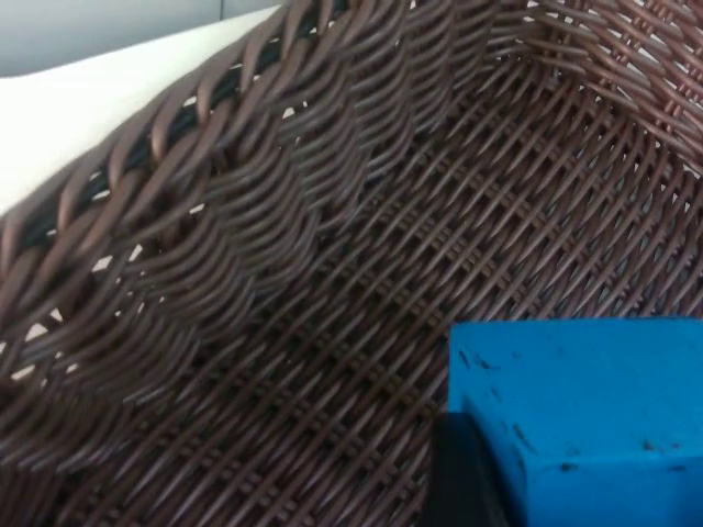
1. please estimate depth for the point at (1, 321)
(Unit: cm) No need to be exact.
12
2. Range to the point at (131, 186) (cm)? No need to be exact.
12
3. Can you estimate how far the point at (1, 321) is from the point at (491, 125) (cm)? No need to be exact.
16
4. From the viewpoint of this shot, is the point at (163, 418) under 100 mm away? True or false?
false
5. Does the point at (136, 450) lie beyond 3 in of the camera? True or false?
true
